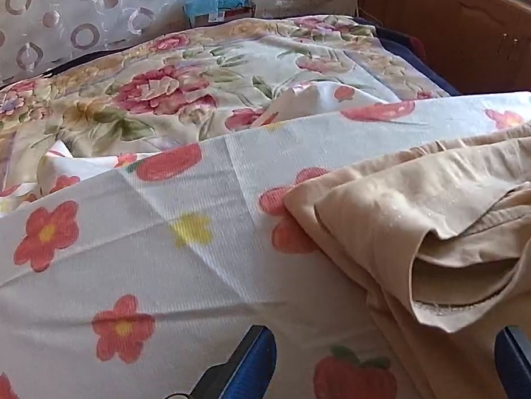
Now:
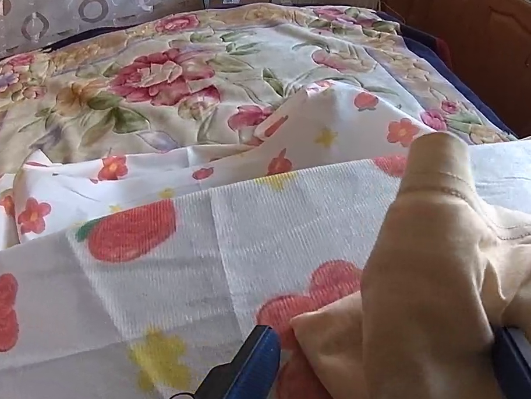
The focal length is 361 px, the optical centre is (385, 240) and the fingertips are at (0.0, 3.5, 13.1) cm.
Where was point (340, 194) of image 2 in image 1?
[317, 130]
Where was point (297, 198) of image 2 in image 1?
[285, 135]
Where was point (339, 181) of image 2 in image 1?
[315, 124]
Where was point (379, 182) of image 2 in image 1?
[344, 124]
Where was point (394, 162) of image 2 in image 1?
[356, 112]
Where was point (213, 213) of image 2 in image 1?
[228, 147]
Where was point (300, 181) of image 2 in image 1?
[287, 125]
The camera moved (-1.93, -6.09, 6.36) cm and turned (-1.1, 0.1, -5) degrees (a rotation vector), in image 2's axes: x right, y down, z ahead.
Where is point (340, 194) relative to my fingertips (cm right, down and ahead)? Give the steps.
Same point in image 1: (317, 130)
Lens distortion: too large to triangulate
Estimated depth ≈ 17.2 cm
Right of the camera = (x - centre x) * depth / focal length = (340 - 385) * 17.2 / 361 = -2.1 cm
Down from the camera = (y - centre y) * depth / focal length = (194 - 240) * 17.2 / 361 = -2.2 cm
Offset = (right, down, depth) - fingertips = (-2.1, -2.2, 17.2) - (0.0, 3.5, 13.1) = (-2.1, -5.7, 4.1) cm
If I closed now, would that point be between the fingertips? no
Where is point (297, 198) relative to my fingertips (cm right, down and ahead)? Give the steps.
Same point in image 1: (285, 135)
Lens distortion: too large to triangulate
Estimated depth ≈ 16.4 cm
Right of the camera = (x - centre x) * depth / focal length = (297 - 385) * 16.4 / 361 = -4.0 cm
Down from the camera = (y - centre y) * depth / focal length = (198 - 240) * 16.4 / 361 = -1.9 cm
Offset = (right, down, depth) - fingertips = (-4.0, -1.9, 16.4) - (0.0, 3.5, 13.1) = (-4.0, -5.4, 3.3) cm
If I closed now, would that point be between the fingertips? no
